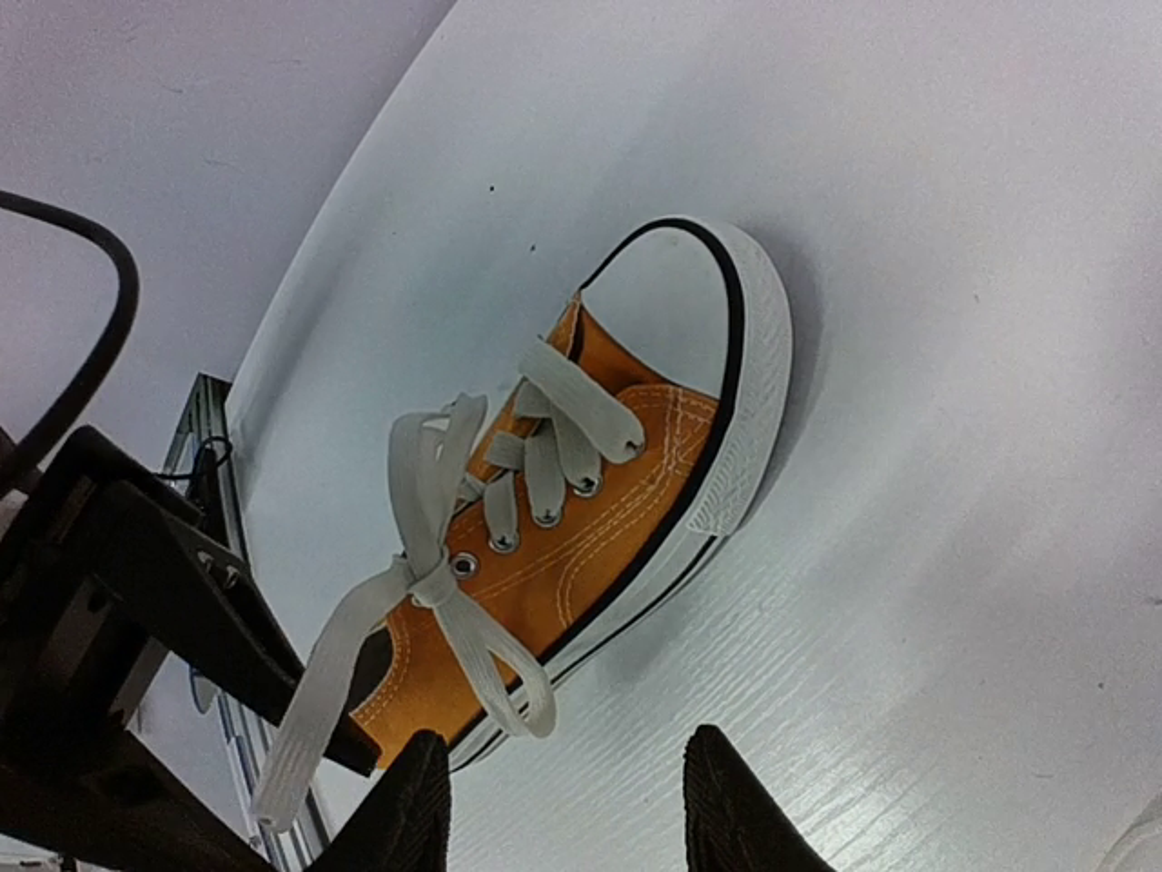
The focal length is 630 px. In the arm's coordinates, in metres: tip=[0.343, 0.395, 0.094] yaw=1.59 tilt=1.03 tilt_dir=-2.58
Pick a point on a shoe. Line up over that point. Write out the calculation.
Shoe: pixel (614, 471)
Spot straight below the gripper: (790, 704)
Error right in the image ~ -0.032 m
Error up in the image ~ 0.069 m
Image right, in the arm's axes = (cos(yaw), sin(yaw)) = (cos(1.59), sin(1.59)) = (-0.019, 1.000)
Image up, in the arm's axes = (-sin(yaw), cos(yaw)) = (-1.000, -0.019)
Move = error right * image right + error up * image up = -0.032 * (-0.019, 1.000) + 0.069 * (-1.000, -0.019) = (-0.068, -0.033) m
Target = tip + move = (0.343, 0.395) + (-0.068, -0.033) = (0.275, 0.362) m
Length of the move = sqrt((-0.068)**2 + (-0.033)**2) = 0.076 m
Lined up to begin with (within 0.02 m)? 0.076 >= 0.02, so no
